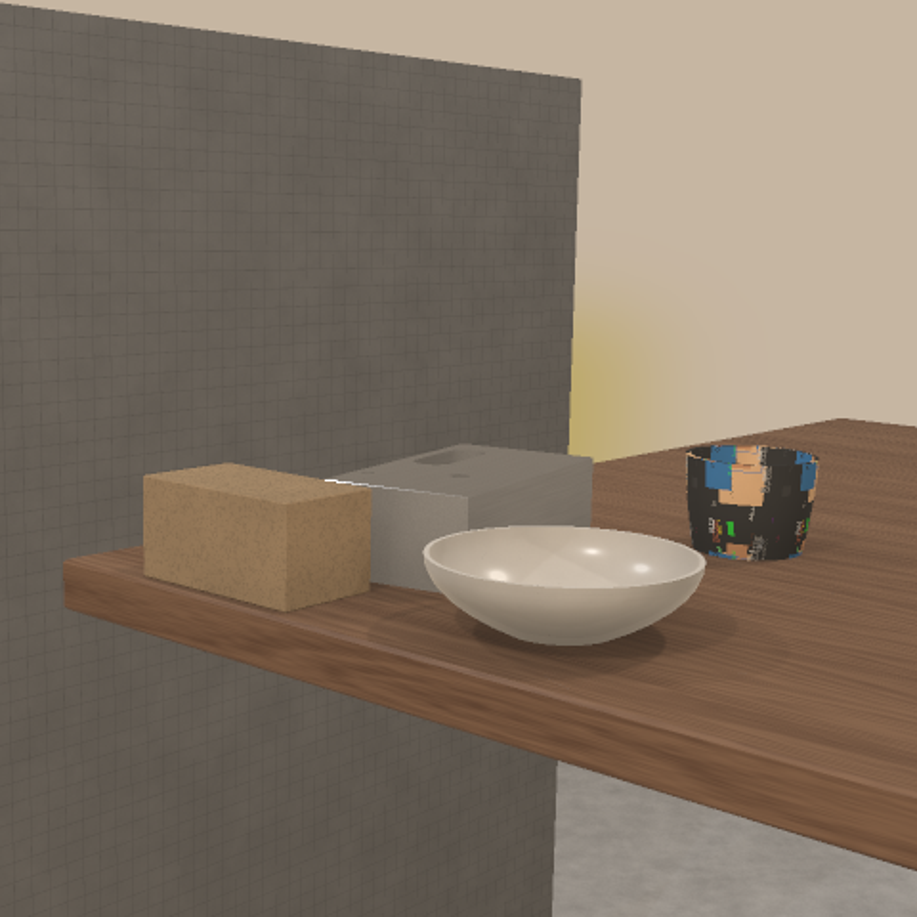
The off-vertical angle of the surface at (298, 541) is 0°.
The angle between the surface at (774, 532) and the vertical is 9°.
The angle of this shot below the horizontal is 9°.
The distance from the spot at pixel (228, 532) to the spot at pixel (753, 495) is 31.6 centimeters.
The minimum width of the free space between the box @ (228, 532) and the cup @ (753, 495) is 22.2 centimeters.
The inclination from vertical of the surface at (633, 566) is 40°.
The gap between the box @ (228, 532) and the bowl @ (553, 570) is 5.0 centimeters.
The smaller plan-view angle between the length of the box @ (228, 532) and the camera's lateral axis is 40°.
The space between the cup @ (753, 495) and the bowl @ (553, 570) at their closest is 12.9 centimeters.
